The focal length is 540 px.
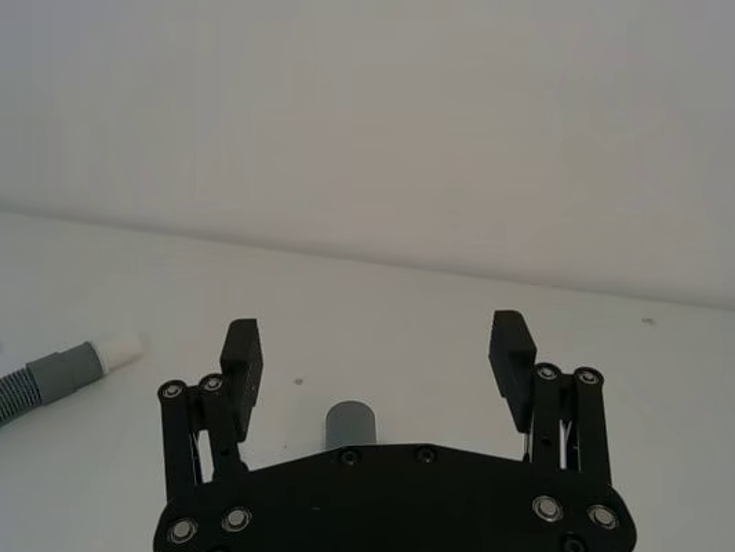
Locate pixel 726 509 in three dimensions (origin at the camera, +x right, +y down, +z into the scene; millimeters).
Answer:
(194, 126, 297)

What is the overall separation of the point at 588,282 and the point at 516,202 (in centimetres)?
9.6

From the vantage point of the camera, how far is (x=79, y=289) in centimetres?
42.4

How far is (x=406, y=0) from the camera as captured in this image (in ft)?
1.194

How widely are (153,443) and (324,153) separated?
0.251 m

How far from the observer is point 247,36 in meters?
0.401

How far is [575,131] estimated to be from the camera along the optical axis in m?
0.390

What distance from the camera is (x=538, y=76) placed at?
1.227 ft

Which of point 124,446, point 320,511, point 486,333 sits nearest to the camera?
point 320,511

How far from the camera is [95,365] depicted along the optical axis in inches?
13.15

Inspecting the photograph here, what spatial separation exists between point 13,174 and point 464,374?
0.461 m

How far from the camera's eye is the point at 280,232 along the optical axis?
1.616 feet

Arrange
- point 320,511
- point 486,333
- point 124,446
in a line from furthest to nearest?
1. point 486,333
2. point 124,446
3. point 320,511

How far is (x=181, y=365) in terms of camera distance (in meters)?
0.364

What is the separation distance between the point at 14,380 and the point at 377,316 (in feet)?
0.792

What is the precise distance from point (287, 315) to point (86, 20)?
28.6cm

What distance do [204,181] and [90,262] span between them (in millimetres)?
119

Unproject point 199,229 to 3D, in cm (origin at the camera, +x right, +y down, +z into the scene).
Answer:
(-15.9, -4.4, 50.8)

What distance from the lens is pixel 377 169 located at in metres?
0.438

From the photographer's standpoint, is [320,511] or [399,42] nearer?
[320,511]

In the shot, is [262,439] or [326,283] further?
[326,283]

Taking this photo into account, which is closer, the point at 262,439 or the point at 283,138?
the point at 262,439

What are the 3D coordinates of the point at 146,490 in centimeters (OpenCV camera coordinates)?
(-11.7, 11.4, 28.6)
